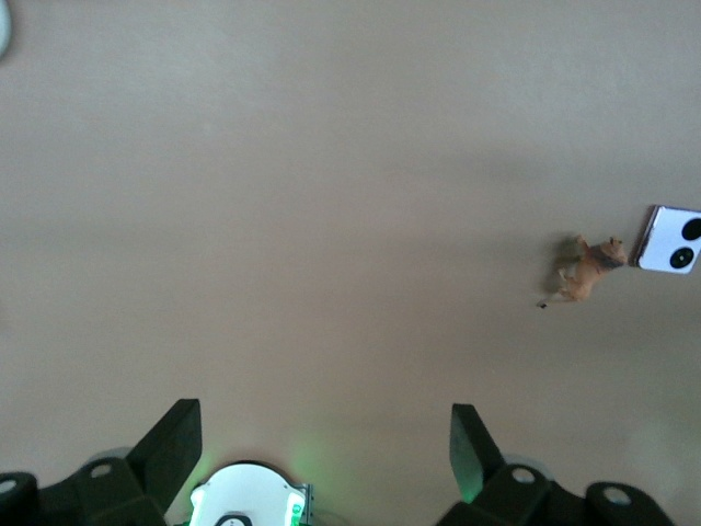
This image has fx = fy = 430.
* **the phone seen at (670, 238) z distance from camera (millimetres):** 548
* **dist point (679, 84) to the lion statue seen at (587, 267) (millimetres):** 237
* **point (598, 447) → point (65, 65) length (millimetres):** 927
